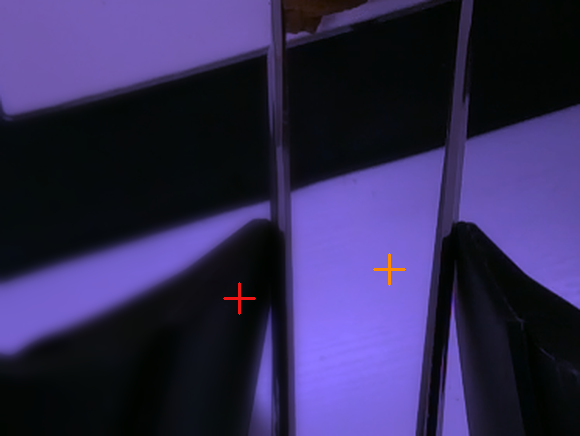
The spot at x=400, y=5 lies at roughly 23.2 cm from the camera.
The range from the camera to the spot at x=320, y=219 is 28.7 cm.
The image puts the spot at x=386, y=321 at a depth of 29.6 cm.
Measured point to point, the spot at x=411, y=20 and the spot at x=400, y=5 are 1.0 cm apart.
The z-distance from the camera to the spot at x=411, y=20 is 23.9 cm.
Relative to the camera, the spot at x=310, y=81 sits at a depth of 25.5 cm.
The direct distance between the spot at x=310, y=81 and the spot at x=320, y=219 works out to 6.7 cm.
